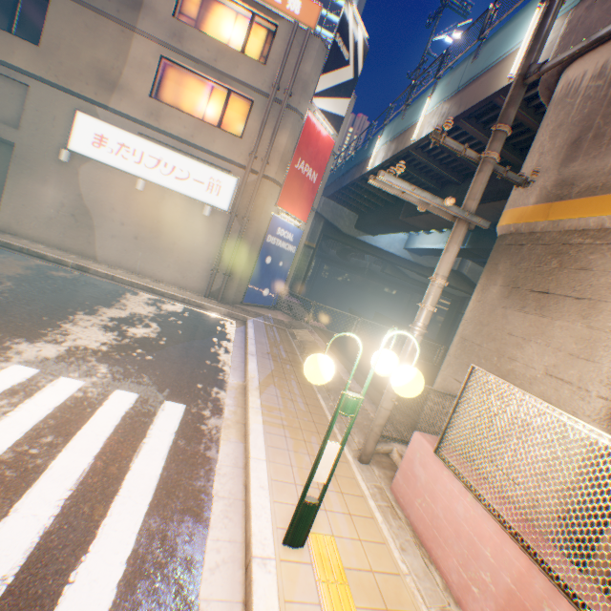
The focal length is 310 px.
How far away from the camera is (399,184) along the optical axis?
4.08m

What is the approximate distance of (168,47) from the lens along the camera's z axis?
11664 mm

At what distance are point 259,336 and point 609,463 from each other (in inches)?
331

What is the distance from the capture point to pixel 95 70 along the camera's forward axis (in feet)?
37.3

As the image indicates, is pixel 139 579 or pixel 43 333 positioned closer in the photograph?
pixel 139 579

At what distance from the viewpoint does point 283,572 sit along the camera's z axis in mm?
2768

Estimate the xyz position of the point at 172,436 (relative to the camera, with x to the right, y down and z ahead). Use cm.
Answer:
(-187, 185, 430)

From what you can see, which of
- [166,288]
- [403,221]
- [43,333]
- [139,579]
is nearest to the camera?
[139,579]

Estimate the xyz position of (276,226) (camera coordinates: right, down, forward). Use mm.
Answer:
(-1366, -3696, 14336)

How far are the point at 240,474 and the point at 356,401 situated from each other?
2.21 m

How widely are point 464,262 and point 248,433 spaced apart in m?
32.4

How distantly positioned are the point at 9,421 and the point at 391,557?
15.2 feet

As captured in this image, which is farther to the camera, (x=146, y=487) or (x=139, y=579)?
(x=146, y=487)

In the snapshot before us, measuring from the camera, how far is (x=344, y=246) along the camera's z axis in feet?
160

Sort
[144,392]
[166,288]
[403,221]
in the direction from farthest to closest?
[403,221], [166,288], [144,392]

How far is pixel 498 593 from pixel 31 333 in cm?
765

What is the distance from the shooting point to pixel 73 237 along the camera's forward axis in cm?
1223

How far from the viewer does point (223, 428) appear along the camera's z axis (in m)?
4.91

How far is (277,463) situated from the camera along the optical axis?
4.21m

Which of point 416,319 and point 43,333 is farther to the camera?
point 43,333

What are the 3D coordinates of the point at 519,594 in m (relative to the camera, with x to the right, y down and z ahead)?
(1.82, 2.45, 2.59)

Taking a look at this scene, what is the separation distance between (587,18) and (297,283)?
2451 centimetres

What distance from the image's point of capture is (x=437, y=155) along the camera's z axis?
14055 mm
